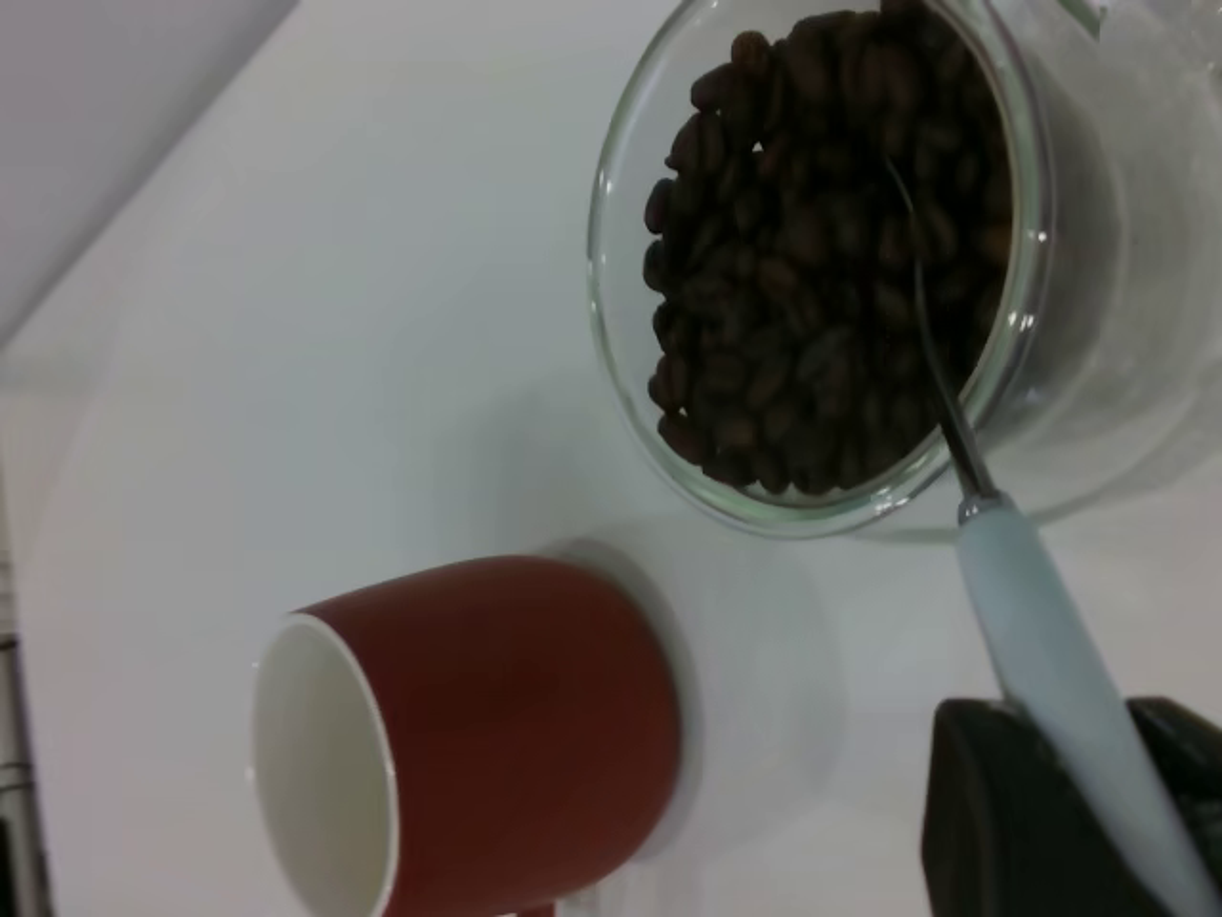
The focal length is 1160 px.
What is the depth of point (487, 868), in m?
0.27
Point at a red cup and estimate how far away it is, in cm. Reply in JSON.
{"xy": [468, 721], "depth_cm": 26.6}
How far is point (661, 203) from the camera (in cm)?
20.0
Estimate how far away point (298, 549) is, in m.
0.48
